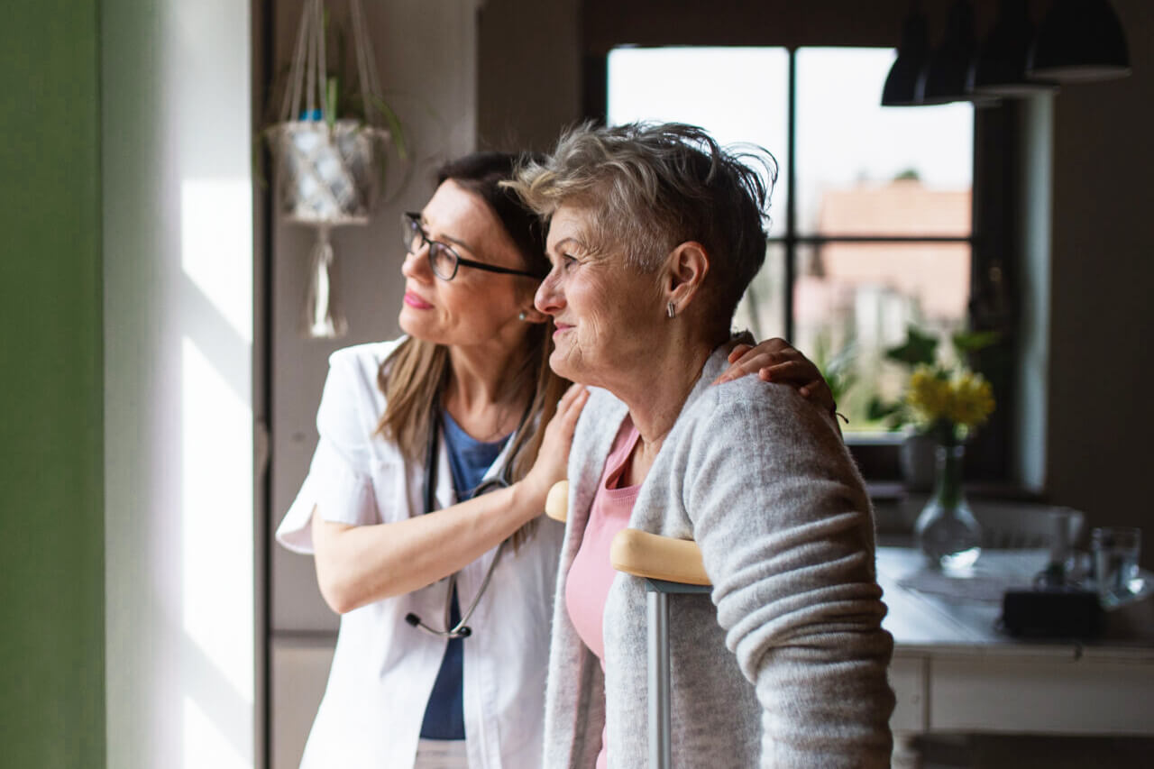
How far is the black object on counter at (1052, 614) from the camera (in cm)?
260.2
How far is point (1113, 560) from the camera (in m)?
2.943
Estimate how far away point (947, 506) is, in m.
3.330
